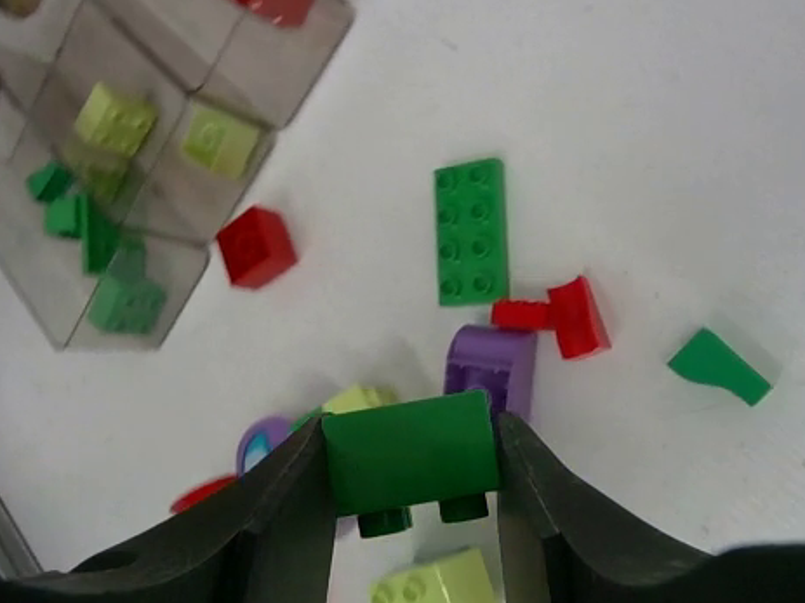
How much distance separates the camera from the purple brick at x=492, y=360, in centimeters? Number only.
28.2
What is the true length of the dark green lego at x=472, y=256, not its size in pixels, in centimeters? Number only.
6.2
